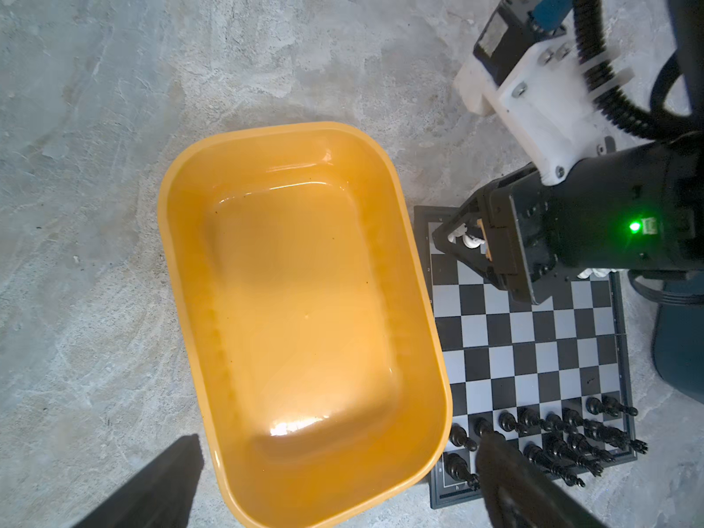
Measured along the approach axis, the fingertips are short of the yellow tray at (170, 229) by 11.2 cm.
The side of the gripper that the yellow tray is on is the left.
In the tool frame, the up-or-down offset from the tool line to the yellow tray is 3.4 cm up.
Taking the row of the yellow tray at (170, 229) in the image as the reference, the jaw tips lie below it.
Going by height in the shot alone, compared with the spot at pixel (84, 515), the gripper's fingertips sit higher.
